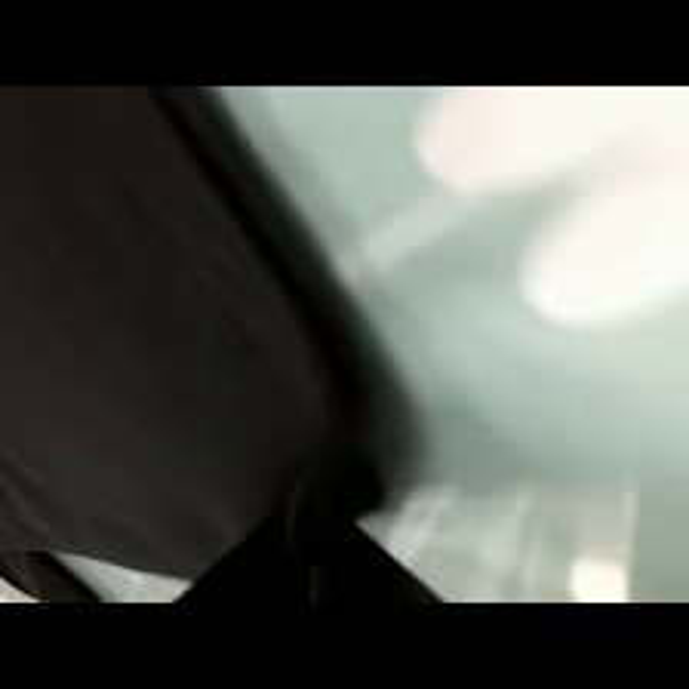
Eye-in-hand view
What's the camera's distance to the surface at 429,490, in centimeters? 16.5 cm
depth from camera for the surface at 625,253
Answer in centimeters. 9.8 cm
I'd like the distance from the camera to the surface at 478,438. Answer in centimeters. 14.3 cm
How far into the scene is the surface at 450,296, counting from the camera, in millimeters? 122 mm
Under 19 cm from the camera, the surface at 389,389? yes
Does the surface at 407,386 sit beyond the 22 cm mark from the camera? no
